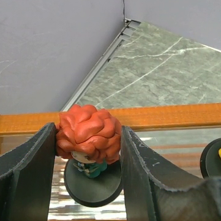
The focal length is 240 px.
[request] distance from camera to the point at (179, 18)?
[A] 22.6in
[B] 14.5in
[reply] A
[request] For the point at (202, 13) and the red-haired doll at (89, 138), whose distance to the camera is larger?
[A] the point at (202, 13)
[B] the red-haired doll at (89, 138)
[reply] A
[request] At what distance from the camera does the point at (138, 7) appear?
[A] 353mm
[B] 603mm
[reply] B
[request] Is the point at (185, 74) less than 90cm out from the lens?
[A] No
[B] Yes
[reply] B
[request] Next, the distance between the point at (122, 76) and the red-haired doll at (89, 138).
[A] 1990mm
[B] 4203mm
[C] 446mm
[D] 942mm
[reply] C
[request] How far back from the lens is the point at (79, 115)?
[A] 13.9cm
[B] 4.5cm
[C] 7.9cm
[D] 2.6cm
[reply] A
